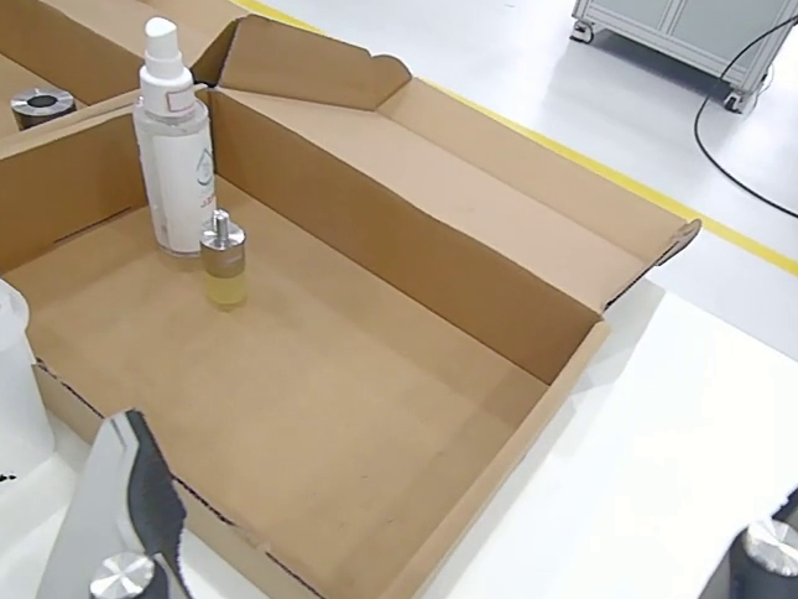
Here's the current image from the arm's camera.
Question: What's the distance from my viewpoint to the bottle at pixel x=168, y=118?
Answer: 32.5 centimetres

Question: check: width of the bottle at pixel x=168, y=118 < 2 centimetres?
Answer: no

Question: Along its longest axis, how long is the bottle at pixel x=168, y=118?
Answer: 14.1 centimetres

